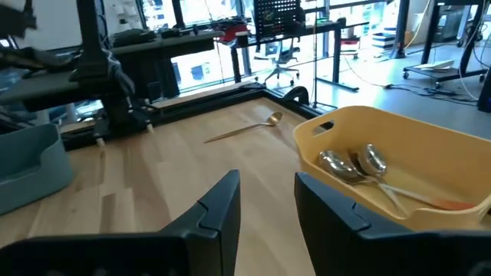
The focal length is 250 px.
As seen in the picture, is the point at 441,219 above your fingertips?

No.

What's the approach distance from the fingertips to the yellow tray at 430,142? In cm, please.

19.0 centimetres more.

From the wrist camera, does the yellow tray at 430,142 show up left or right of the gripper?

It's right for the yellow tray at 430,142.

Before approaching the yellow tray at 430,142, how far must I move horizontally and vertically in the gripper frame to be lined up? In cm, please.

It's 21.3 centimetres to the right and 5.6 centimetres down.

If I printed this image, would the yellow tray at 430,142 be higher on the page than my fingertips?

Yes.

